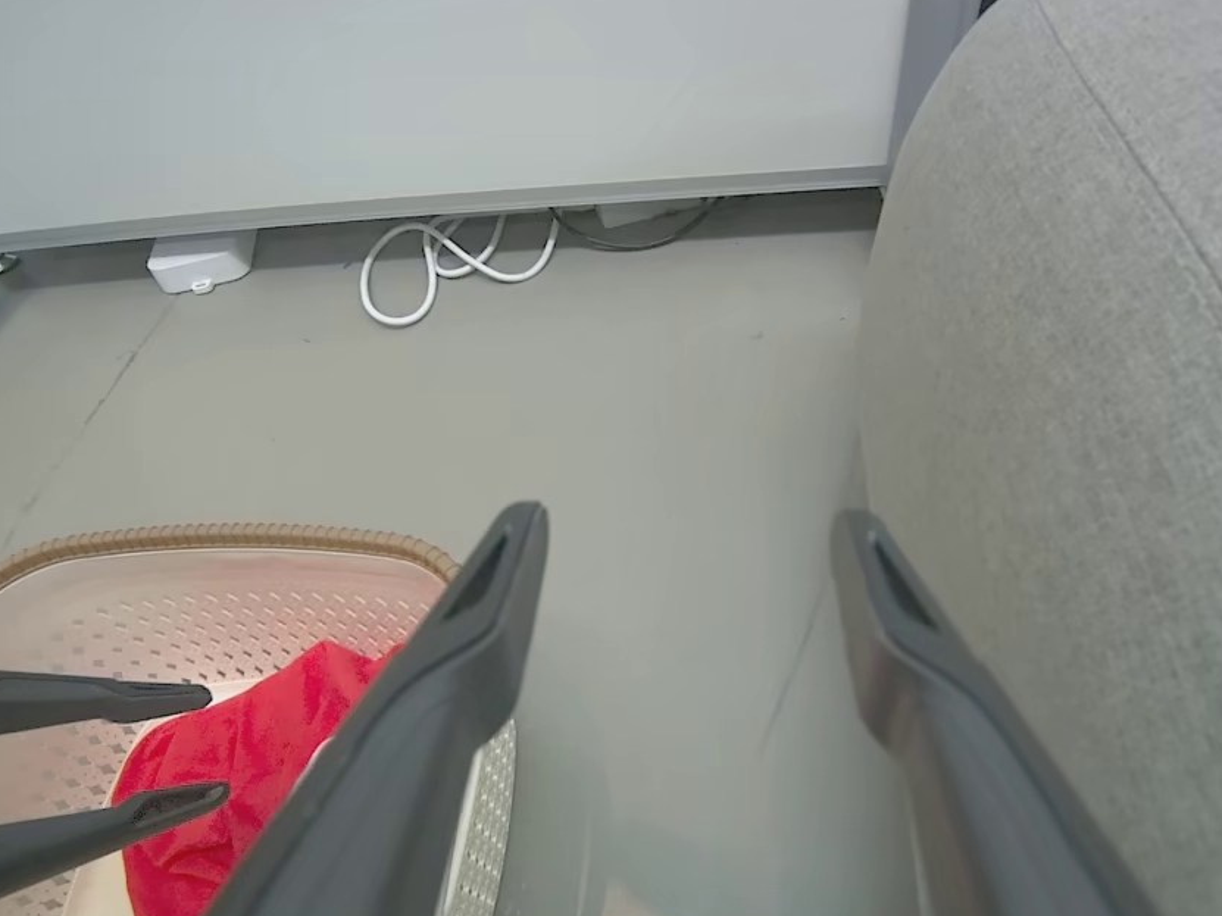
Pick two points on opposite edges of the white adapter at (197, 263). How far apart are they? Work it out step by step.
Physical size ≈ 10.1 cm
Edge pixels: (148, 268), (252, 259)
Apparent size = sqrt((252 - 148)^2 + (268 - 259)^2) = 104 px
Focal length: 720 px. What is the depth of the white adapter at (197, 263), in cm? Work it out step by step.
Distance = focal length * physical size / apparent size = 720 * 10.1 / 104 = 69.9 cm
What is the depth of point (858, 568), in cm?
9.2
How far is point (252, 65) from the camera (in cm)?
56.8
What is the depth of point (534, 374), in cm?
63.5
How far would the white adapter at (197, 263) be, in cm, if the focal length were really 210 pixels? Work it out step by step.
Distance = focal length * physical size / apparent size = 210 * 10.1 / 104 = 20.4 cm
